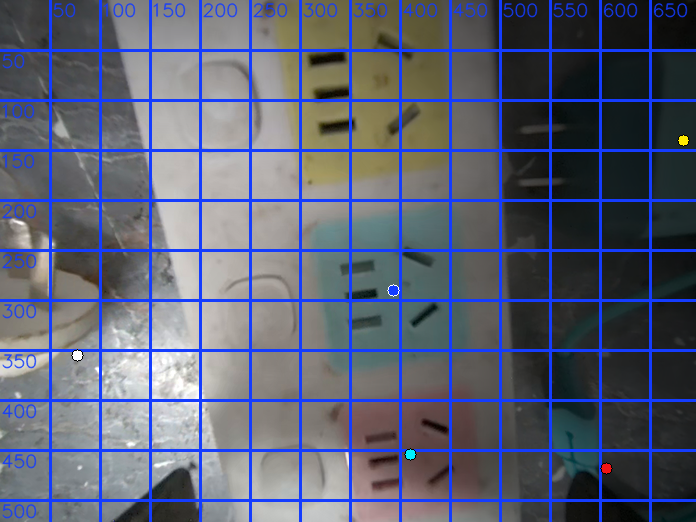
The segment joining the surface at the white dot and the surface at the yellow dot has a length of 0.179 metres.
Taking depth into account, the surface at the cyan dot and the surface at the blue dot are 0.042 metres apart.
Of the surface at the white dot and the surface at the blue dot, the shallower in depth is the surface at the blue dot.
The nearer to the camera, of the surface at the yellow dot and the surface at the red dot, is the surface at the yellow dot.
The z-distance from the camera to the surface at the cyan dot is 0.096 metres.
